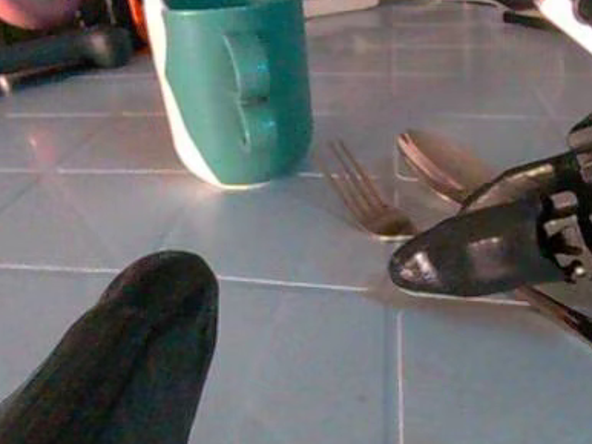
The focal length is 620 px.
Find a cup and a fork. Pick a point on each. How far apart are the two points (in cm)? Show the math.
Cup: pixel (230, 45), depth ~ 27.8 cm
Fork: pixel (376, 217), depth ~ 29.6 cm
Offset in the image plane ~ 10.0 cm
Depth offset = 29.6 - 27.8 = 1.8 cm
Total distance = sqrt(offset in the image plane**2 + depth offset**2) = sqrt(10.0**2 + 1.8**2) = 10.2 cm
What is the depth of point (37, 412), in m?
0.062
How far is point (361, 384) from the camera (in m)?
0.200
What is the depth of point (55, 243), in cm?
29.3
